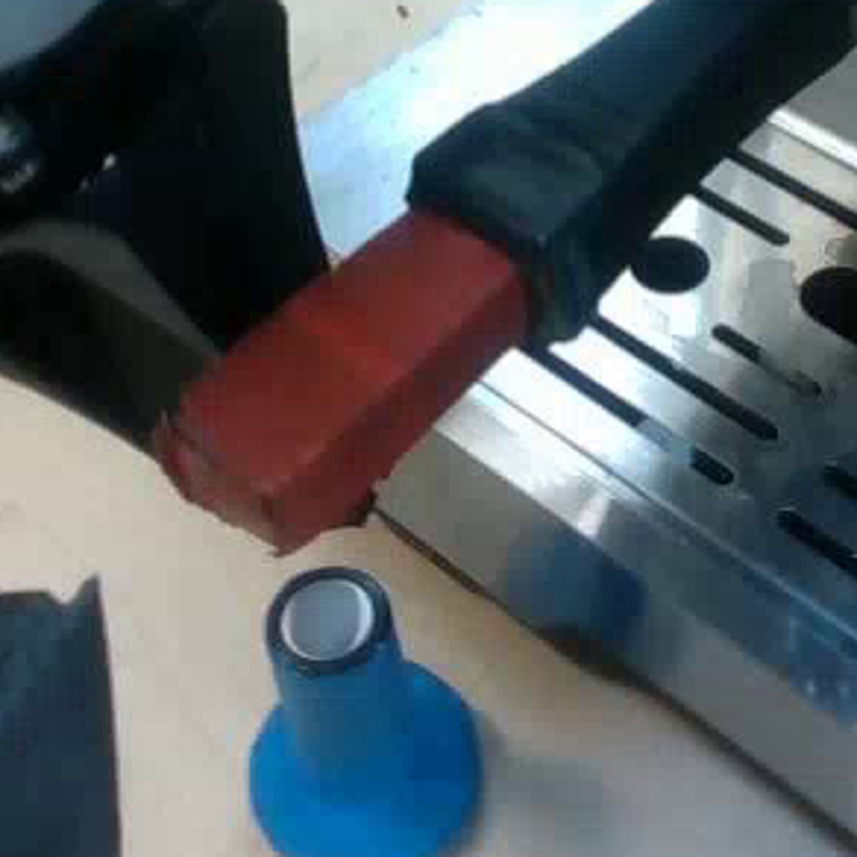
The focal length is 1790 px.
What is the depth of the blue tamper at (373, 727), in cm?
38.8
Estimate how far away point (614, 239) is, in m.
0.243
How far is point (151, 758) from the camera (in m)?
0.402
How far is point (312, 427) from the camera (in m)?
0.220
